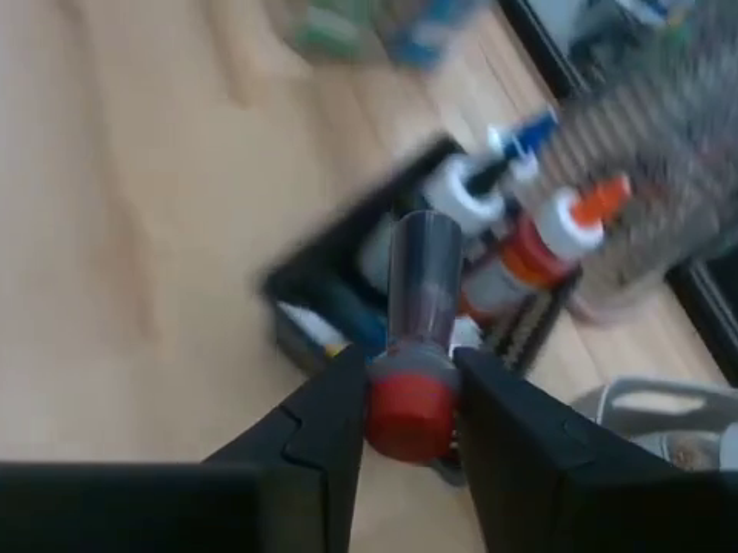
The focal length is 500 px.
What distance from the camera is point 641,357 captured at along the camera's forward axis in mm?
356

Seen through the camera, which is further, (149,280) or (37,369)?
(149,280)

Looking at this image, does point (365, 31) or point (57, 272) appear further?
point (365, 31)

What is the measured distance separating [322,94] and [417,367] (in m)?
0.282

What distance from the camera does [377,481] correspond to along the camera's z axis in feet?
0.762

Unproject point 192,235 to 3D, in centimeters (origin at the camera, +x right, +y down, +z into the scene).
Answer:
(-8.8, -2.0, 24.9)

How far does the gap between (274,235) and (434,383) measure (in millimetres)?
192

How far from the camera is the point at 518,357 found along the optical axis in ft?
0.809

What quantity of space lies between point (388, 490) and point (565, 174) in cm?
22.4

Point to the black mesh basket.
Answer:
[329,272]

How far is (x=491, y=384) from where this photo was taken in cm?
8.3

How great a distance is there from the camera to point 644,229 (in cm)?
29.1

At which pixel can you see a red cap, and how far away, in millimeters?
[411, 415], 89 millimeters

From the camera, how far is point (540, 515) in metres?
0.064

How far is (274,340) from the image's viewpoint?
0.242 meters

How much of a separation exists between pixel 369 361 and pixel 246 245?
0.174 meters

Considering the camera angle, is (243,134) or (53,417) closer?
(53,417)

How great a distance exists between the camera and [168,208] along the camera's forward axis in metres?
0.251

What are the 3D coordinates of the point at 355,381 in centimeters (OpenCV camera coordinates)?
(-0.2, 1.8, 8.5)
